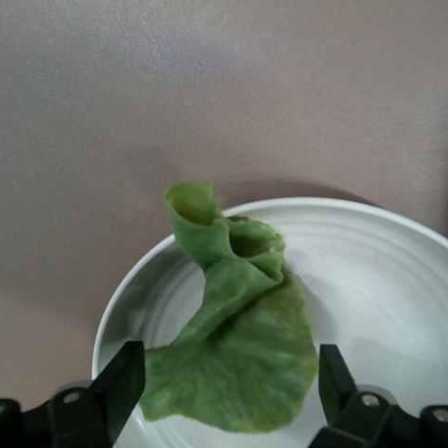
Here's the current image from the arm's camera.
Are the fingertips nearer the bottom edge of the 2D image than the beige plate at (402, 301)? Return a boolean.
True
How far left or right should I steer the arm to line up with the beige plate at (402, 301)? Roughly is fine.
0.08 metres right
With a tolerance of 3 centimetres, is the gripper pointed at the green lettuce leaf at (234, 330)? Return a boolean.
True
